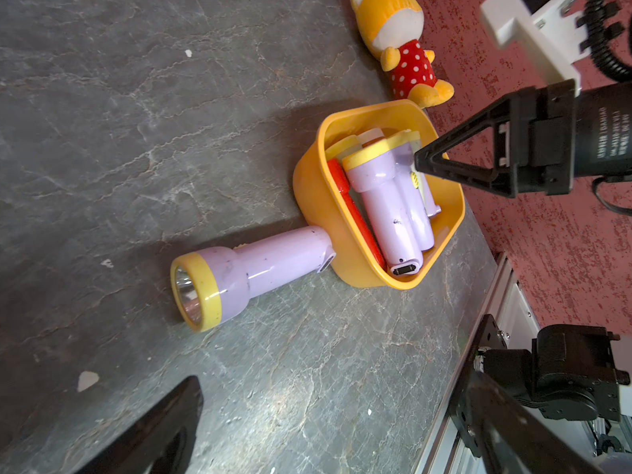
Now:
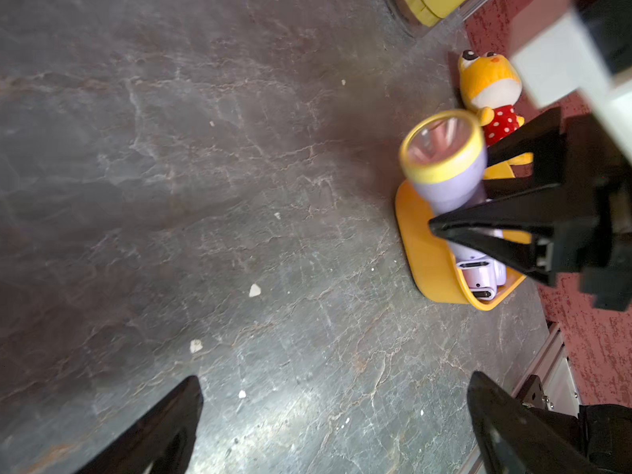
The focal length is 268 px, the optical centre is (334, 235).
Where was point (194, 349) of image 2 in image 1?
out of view
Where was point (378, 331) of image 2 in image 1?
[297, 349]
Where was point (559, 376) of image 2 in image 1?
[512, 303]
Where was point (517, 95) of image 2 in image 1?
[420, 26]
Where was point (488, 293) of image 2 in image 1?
[413, 267]
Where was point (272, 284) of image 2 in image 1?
[118, 358]
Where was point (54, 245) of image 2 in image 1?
out of view
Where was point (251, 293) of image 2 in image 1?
[81, 386]
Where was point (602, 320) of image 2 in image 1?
[541, 240]
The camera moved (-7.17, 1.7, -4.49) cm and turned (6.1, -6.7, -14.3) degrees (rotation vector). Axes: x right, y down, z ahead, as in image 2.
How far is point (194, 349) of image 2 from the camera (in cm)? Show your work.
In image 1: out of view, so can't triangulate
Estimated depth ~ 16.5 cm
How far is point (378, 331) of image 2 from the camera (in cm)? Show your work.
In image 1: (297, 349)
Lens distortion: small, but non-square pixels can throw off triangulation
Estimated depth ~ 26.1 cm
